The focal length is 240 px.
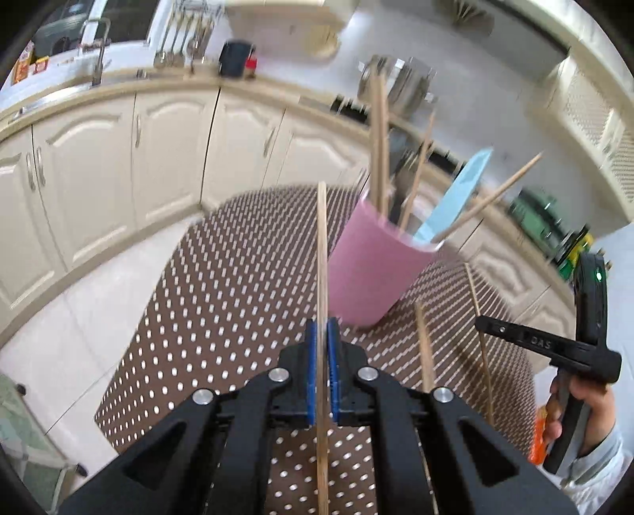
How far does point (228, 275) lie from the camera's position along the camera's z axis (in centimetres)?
22.8

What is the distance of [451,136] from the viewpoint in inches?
40.20

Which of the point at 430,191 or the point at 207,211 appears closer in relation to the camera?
the point at 430,191

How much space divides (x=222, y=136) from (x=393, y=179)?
1.07 meters

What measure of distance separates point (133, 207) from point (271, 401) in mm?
1185

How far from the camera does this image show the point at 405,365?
22.7cm

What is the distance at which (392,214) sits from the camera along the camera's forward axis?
225 mm

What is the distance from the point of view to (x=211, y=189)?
1.20 metres

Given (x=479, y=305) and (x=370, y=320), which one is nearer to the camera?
(x=370, y=320)

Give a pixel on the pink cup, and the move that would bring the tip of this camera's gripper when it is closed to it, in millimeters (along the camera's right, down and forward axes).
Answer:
[372, 273], offset (45, -28, 69)

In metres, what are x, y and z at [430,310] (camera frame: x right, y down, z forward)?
(0.153, 0.062, 0.305)

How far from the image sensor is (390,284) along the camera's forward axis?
200 mm

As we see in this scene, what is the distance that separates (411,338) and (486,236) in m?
0.67

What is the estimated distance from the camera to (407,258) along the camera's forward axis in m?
0.18

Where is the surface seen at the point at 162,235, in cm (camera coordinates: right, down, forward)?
(-82.4, -15.8, 109.2)

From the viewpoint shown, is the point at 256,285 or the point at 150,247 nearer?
the point at 256,285

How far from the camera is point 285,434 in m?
0.15

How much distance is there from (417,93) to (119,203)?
1344 mm
